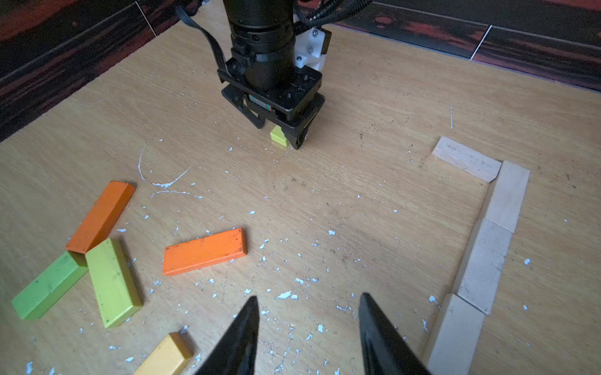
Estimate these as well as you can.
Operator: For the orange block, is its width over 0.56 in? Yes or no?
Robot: Yes.
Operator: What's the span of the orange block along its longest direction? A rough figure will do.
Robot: ~4 in.
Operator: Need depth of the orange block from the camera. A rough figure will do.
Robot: ~9 in.
